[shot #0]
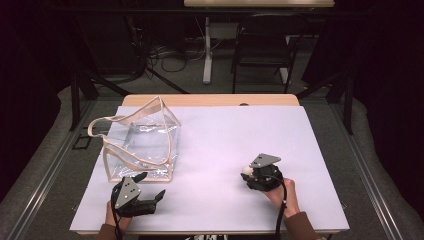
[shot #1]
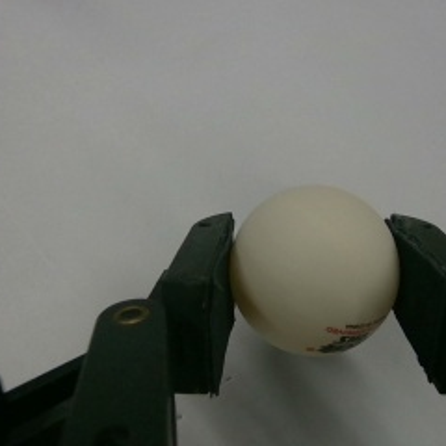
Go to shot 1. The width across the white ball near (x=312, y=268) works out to 0.035 m.
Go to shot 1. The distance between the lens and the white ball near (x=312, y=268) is 0.074 m.
